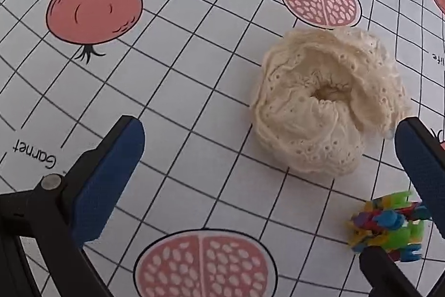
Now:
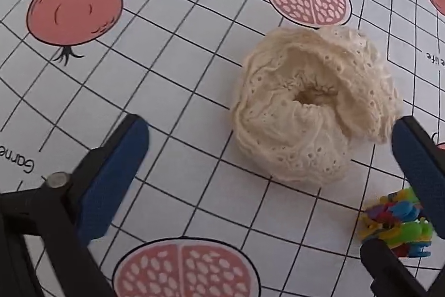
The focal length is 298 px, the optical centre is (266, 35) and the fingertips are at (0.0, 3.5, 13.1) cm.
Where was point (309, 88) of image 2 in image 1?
[324, 86]
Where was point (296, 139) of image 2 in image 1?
[313, 133]
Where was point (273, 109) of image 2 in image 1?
[291, 105]
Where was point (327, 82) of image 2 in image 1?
[341, 79]
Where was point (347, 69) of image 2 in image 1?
[360, 67]
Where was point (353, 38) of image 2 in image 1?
[365, 39]
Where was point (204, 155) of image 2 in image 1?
[224, 149]
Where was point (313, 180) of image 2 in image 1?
[329, 172]
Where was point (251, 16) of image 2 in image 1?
[266, 17]
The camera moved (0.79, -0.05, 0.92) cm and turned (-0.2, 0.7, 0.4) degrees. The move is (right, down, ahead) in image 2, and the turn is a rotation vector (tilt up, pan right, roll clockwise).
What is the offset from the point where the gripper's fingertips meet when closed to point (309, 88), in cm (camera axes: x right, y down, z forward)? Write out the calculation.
Match in image 1: (324, 86)
Lens distortion: small
Without the rotation = (324, 86) rotated by (0.2, -0.7, -0.4) degrees = (321, 84)
Shift in x = 321 - 309 = 12 px
Pixels from centre = 321 - 266 = 55 px
Depth = (focal length * move right - pixels from centre * move ahead) / shift = (298 * 0.79 - 55 * 0.92) / 12 = (235.42 - 50.6) / 12 = 184.82 / 12 = 15.4 cm
Right of the camera = (x - centre x) * depth / focal length = (309 - 266) * 15.4 / 298 = 2.2 cm
Down from the camera = (y - centre y) * depth / focal length = (88 - 35) * 15.4 / 298 = 2.7 cm
From the fingertips = (right, down, depth) - fingertips = (2.2, 2.7, 15.4) - (0.0, 3.5, 13.1) = (2.2, -0.8, 2.3) cm
Between the fingers? no
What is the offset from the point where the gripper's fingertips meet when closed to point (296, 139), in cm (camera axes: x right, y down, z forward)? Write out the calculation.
Match in image 1: (313, 133)
Lens distortion: too large to triangulate
Estimated depth ≈ 12.7 cm
Right of the camera ≈ 1.3 cm
Down from the camera ≈ 4.7 cm
From the fingertips = (right, down, depth) - fingertips = (1.3, 4.7, 12.7) - (0.0, 3.5, 13.1) = (1.3, 1.2, -0.4) cm
Between the fingers? maybe
